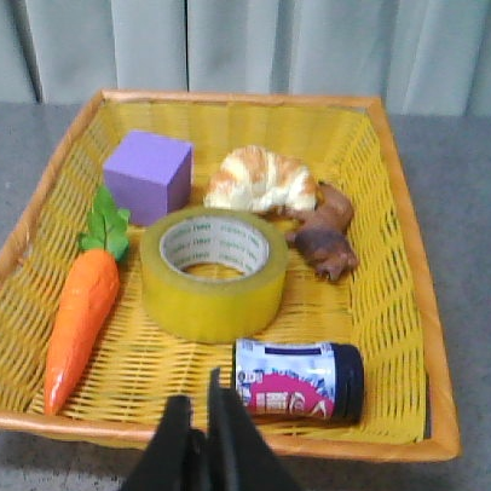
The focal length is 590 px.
the purple block or the tape nearer to camera
the tape

How much jaw opening does the tape require?
101 mm

Roughly how far is the tape at (201, 308) from the yellow basket at (381, 307) in the actual scene?
128 mm

How far from the camera would you say the toy carrot is?
434 mm

